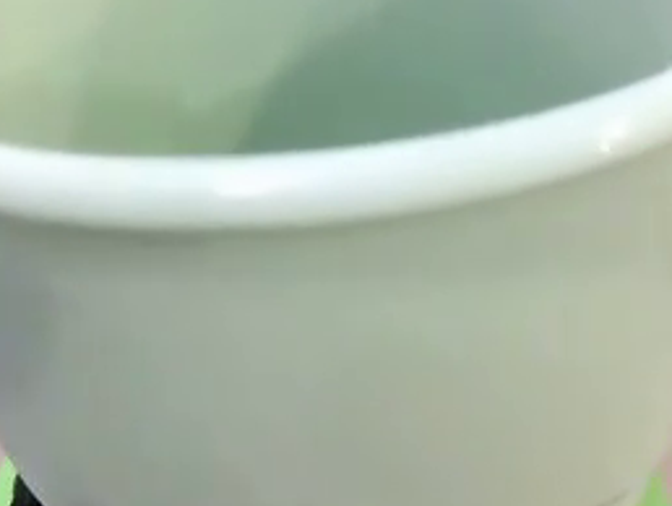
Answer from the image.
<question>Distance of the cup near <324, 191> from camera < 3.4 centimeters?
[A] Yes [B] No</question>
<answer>B</answer>
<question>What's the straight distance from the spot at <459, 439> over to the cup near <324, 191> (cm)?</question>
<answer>2.3 centimeters.</answer>
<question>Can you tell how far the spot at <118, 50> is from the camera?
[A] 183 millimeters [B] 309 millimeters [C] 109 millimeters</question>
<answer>C</answer>
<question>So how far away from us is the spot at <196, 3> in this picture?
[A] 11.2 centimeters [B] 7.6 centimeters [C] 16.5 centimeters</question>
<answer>A</answer>
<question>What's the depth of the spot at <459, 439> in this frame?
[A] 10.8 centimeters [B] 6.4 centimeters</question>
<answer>B</answer>
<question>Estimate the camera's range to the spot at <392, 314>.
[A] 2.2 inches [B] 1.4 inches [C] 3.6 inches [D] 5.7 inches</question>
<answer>A</answer>
